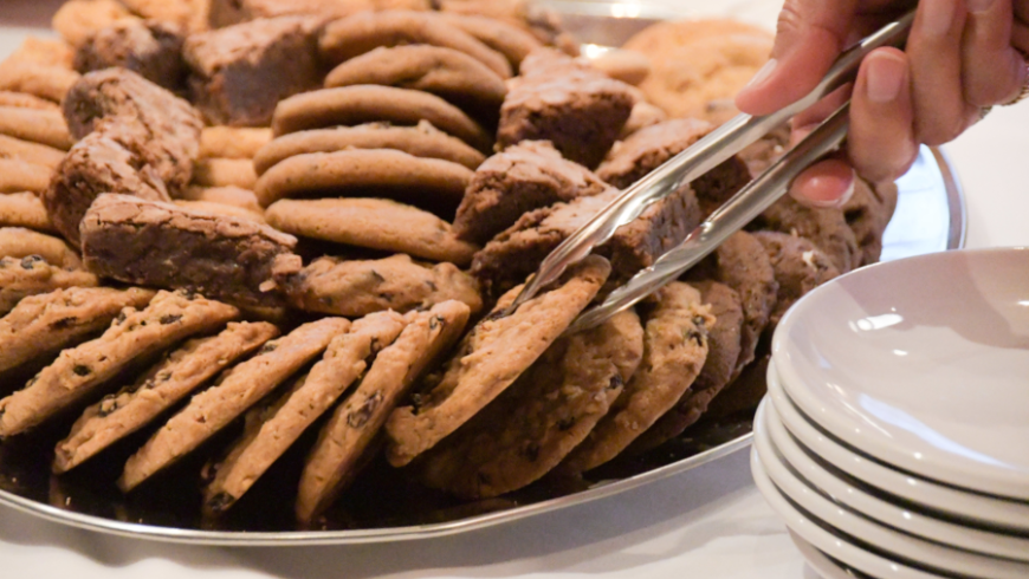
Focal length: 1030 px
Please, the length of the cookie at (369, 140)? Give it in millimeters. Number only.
76
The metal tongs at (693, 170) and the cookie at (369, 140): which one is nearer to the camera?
metal tongs
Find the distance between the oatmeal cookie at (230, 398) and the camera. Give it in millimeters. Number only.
272
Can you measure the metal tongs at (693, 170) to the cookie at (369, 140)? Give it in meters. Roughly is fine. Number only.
0.11
